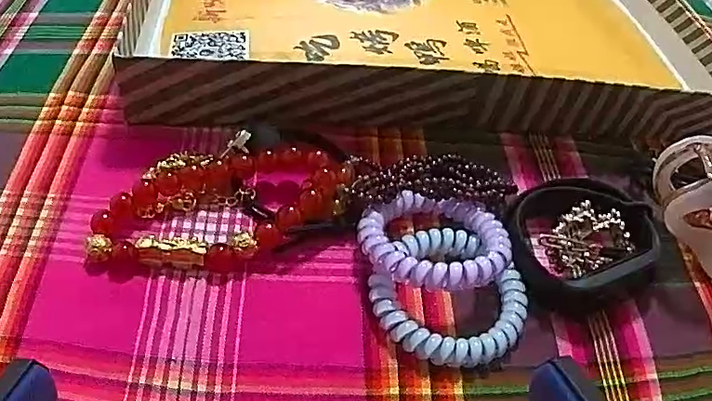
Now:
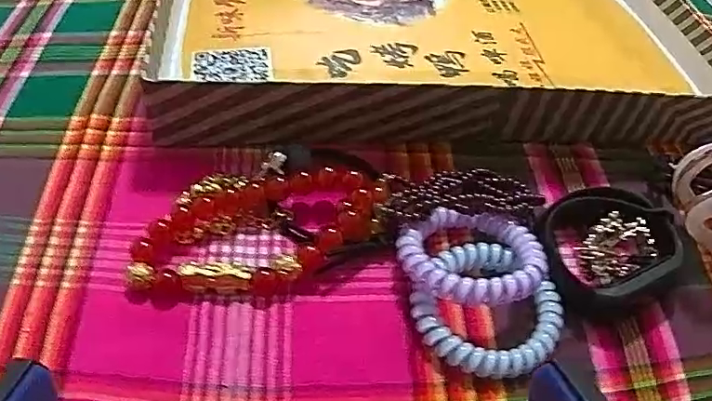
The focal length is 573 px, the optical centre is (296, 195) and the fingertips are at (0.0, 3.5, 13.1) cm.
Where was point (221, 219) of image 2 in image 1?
[183, 195]
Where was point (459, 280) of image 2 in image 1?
[417, 264]
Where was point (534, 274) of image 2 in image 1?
[498, 260]
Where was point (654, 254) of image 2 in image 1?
[630, 248]
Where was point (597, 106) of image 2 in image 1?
[578, 97]
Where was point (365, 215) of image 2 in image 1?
[327, 195]
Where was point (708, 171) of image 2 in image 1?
[690, 166]
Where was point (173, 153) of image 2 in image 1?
[144, 131]
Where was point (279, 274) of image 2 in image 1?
[235, 250]
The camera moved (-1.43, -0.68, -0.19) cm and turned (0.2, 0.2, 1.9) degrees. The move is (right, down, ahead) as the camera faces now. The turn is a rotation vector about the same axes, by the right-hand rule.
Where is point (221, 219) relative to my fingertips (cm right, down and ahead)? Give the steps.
Same point in image 1: (183, 195)
Lens distortion: small
Without the rotation = (183, 195) rotated by (-0.2, -0.2, -1.9) degrees = (181, 201)
Disparity in x = 181 − 221 = -40 px
Pixels from centre = 181 − 296 = -115 px
Depth = (focal length × move right − pixels from centre × move ahead) ÷ disparity = (573 × (-1.43) − (-115) × (-0.19)) ÷ (-40) = (-819.39 − 21.85) ÷ (-40) = -841.24 ÷ (-40) = 21.0 cm
Right of the camera = (x − centre x) × depth ÷ focal length = (221 − 296) × 21.0 ÷ 573 = -2.7 cm
Down from the camera = (y − centre y) × depth ÷ focal length = (219 − 195) × 21.0 ÷ 573 = 0.9 cm
Offset = (right, down, depth) − fingertips = (-2.7, 0.9, 21.0) − (0.0, 3.5, 13.1) = (-2.7, -2.6, 7.9) cm
Would closing now pinch that exact spot? no
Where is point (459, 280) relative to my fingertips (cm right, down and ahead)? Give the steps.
Same point in image 1: (417, 264)
Lens distortion: too large to triangulate
Depth ≈ 17.5 cm
Right of the camera ≈ 5.2 cm
Down from the camera ≈ 2.7 cm
Offset = (right, down, depth) − fingertips = (5.2, 2.7, 17.5) − (0.0, 3.5, 13.1) = (5.2, -0.8, 4.4) cm
Would closing now pinch that exact spot? no
